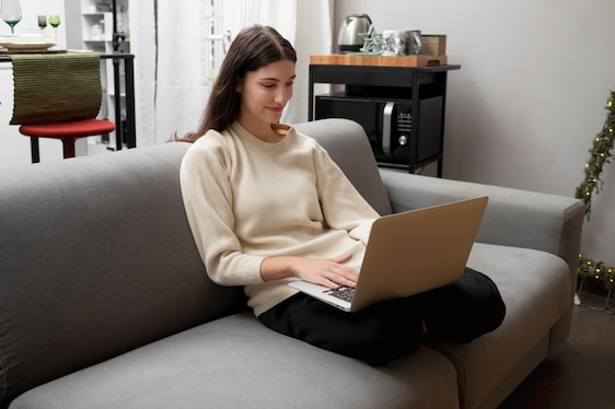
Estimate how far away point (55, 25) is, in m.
3.307
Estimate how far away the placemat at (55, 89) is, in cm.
293.4
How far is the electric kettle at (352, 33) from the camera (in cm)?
343.0
